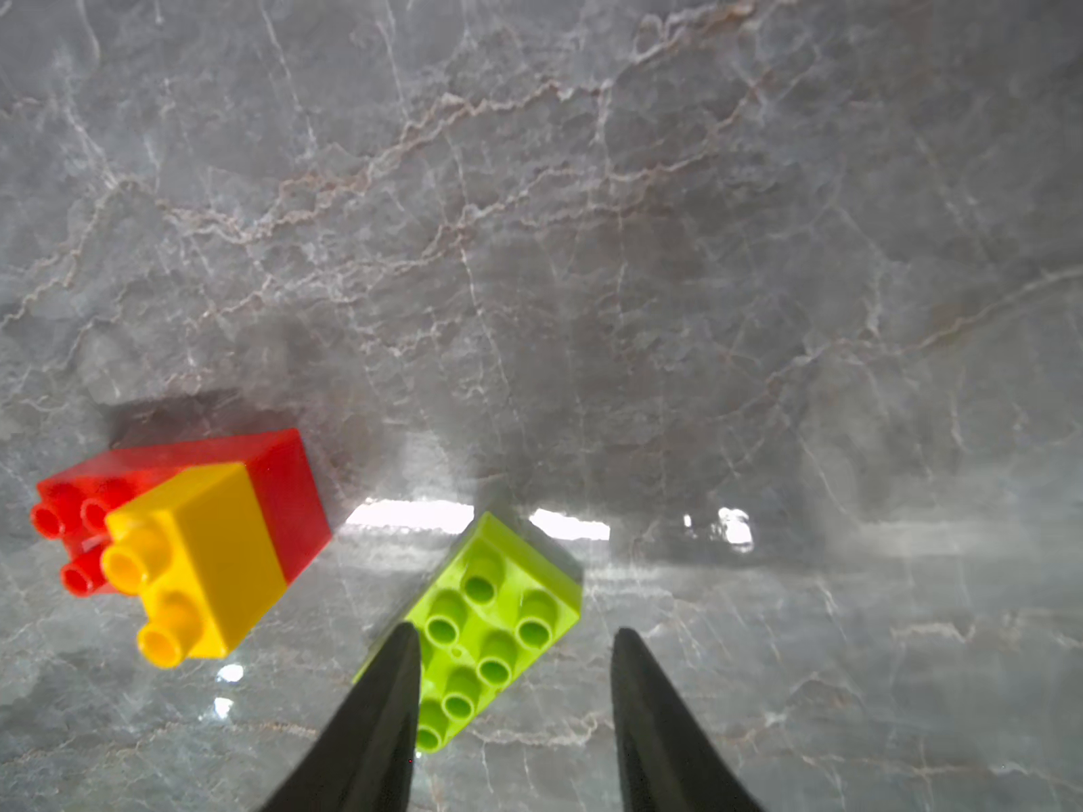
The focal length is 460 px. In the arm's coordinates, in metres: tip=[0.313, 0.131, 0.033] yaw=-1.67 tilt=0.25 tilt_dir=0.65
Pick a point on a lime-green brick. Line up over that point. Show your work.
Lime-green brick: at (497, 607)
Going straight down, the gripper lands at: (520, 610)
Error right in the picture ≈ -0.006 m
Error up in the picture ≈ -0.002 m
Picture right, in the arm's axes = (cos(yaw), sin(yaw)) = (cos(-1.67), sin(-1.67)) = (-0.099, -0.995)
Picture up, in the arm's axes = (-sin(yaw), cos(yaw)) = (0.995, -0.099)
Move = error right × picture right + error up × picture up = -0.006 × (-0.099, -0.995) + (-0.002) × (0.995, -0.099) = (-0.001, 0.006) m
New position = tip + move = (0.313, 0.131) + (-0.001, 0.006) = (0.312, 0.137) m
Distance to move = √((-0.001)² + 0.006²) = 0.006 m
Lined up to begin with (within 0.02 m)? 0.006 < 0.02, so yes
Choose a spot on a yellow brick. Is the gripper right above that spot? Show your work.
Yellow brick: at (190, 556)
Going straight down, the gripper lands at: (520, 610)
Error right in the picture ≈ -0.060 m
Error up in the picture ≈ 0.023 m
Picture right, in the arm's axes = (cos(yaw), sin(yaw)) = (cos(-1.67), sin(-1.67)) = (-0.099, -0.995)
Picture up, in the arm's axes = (-sin(yaw), cos(yaw)) = (0.995, -0.099)
Move = error right × picture right + error up × picture up = -0.060 × (-0.099, -0.995) + 0.023 × (0.995, -0.099) = (0.029, 0.057) m
New position = tip + move = (0.313, 0.131) + (0.029, 0.057) = (0.342, 0.188) m
Distance to move = √(0.029² + 0.057²) = 0.064 m
Lined up (within 0.02 m)? 0.064 ≥ 0.02, so no
